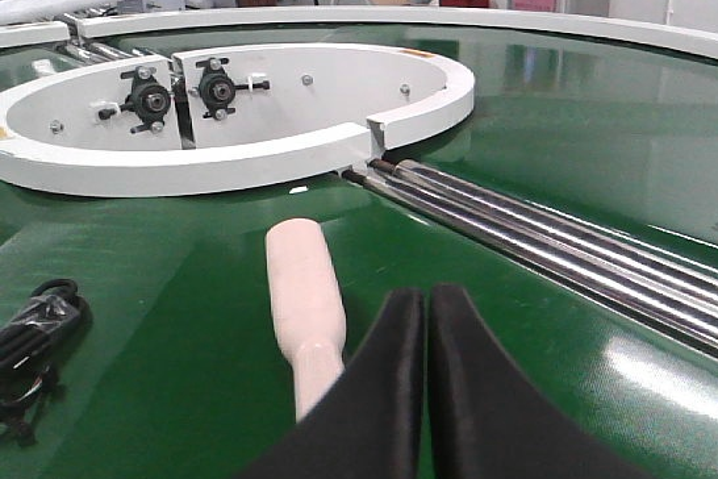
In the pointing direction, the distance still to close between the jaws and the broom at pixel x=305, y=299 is 7.8 in.
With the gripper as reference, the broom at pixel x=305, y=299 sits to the left.
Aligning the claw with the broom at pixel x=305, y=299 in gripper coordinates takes 2.4 in left and 4.6 in down.
